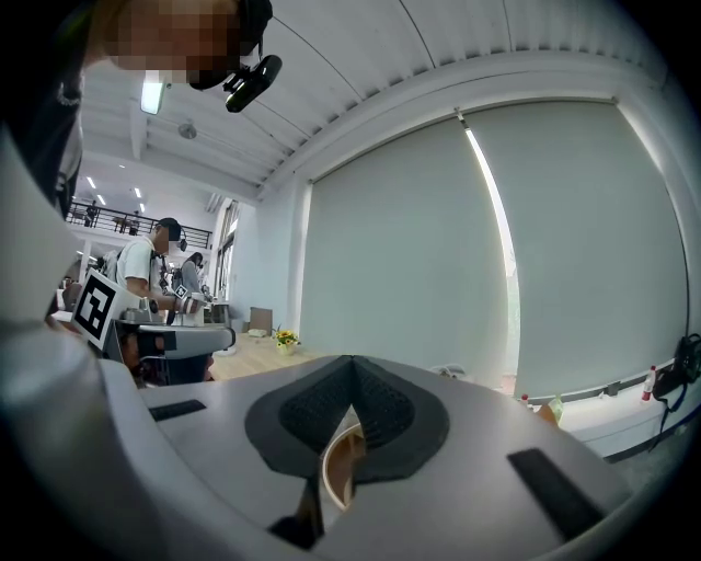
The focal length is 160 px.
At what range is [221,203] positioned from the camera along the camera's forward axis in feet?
20.130

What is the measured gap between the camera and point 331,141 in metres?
1.469

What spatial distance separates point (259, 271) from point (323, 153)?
1690 mm

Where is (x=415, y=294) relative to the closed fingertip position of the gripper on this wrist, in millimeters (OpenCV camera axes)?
(429, 78, 949)

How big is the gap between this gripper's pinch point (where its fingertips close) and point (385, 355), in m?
1.174

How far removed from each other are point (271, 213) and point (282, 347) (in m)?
1.867

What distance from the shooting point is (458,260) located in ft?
3.013

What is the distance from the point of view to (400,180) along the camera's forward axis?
1.199 metres

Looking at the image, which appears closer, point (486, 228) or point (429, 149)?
point (486, 228)

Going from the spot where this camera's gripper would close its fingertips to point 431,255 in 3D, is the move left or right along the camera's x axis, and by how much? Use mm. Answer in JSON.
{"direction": "right", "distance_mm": 523}

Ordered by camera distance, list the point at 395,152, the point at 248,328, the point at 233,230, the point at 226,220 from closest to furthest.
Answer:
the point at 395,152 → the point at 248,328 → the point at 233,230 → the point at 226,220

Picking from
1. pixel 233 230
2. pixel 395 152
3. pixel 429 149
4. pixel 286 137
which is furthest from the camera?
pixel 233 230

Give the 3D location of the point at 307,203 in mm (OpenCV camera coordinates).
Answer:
(-533, -849, 1858)

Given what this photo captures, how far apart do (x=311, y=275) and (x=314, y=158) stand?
4.394 ft

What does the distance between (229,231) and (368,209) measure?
19.865ft

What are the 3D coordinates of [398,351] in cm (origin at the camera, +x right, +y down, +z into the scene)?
(32.1, 53.4, 107.3)

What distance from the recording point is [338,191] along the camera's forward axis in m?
1.592

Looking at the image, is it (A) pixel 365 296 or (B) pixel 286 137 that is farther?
(B) pixel 286 137

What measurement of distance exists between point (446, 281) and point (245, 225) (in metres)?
3.381

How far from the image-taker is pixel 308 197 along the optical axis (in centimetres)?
187.1

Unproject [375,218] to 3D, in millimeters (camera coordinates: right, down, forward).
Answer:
(188, -454, 1304)

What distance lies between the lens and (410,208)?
44.57 inches

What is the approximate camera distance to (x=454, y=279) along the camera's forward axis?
0.925m

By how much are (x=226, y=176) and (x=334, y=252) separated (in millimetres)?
2318

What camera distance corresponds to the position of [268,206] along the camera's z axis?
2.215 meters

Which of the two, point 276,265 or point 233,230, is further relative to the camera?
point 233,230

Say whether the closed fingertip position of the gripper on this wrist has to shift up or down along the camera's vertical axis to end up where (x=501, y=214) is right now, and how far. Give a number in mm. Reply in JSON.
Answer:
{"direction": "up", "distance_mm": 416}
